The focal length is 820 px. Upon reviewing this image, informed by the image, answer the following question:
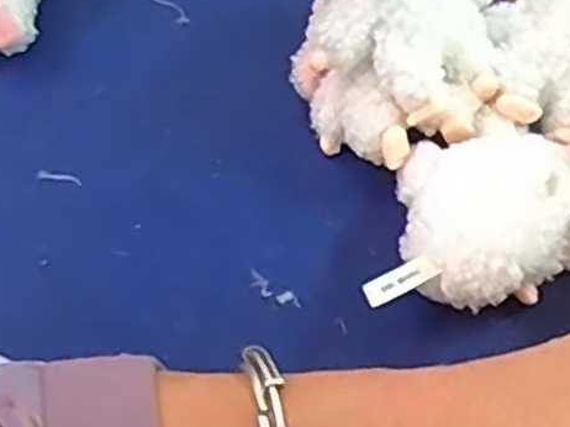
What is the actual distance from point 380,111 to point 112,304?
0.161m

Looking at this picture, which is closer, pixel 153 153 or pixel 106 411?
pixel 106 411

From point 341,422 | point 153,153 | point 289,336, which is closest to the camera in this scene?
point 341,422

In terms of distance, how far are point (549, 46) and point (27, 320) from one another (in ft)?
0.965

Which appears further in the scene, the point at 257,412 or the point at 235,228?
the point at 235,228

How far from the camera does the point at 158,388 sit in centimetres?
32.9

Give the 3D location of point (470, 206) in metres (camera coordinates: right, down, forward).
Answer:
(0.082, -0.003, 0.364)

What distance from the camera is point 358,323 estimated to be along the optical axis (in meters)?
0.393

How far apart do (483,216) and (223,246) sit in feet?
0.427

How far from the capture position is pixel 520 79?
0.416m

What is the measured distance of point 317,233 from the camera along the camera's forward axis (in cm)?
41.7

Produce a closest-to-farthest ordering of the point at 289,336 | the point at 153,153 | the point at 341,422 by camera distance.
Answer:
the point at 341,422
the point at 289,336
the point at 153,153

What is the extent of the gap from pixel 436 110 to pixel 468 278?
0.293ft

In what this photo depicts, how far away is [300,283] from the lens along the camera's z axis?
1.315 ft

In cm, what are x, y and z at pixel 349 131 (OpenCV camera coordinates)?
(3.2, -4.1, 41.0)

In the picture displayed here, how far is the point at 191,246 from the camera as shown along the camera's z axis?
0.414 m

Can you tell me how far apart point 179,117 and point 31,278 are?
0.380ft

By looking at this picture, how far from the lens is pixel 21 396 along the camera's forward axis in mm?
318

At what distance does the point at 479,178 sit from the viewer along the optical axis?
378 millimetres

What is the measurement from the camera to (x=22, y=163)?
43.5 cm

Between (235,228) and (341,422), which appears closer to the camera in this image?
(341,422)

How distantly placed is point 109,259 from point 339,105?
0.458 feet

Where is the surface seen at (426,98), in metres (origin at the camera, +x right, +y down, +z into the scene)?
(0.068, -0.055, 0.392)
